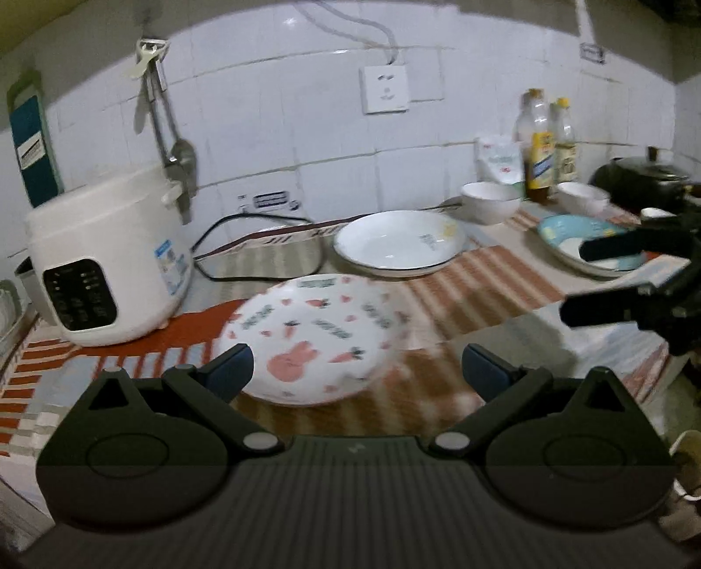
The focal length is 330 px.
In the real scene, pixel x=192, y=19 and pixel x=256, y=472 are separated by 25.0 inches, point to point.
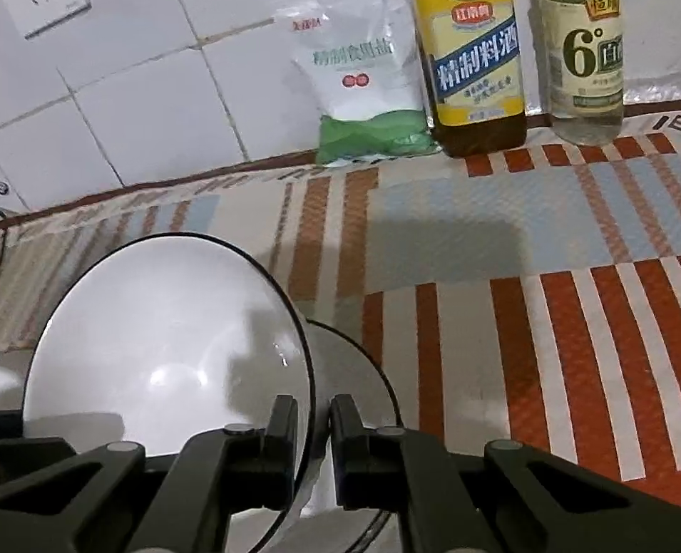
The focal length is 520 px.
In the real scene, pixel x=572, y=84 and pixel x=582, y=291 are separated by 6.8 inches, point to point.
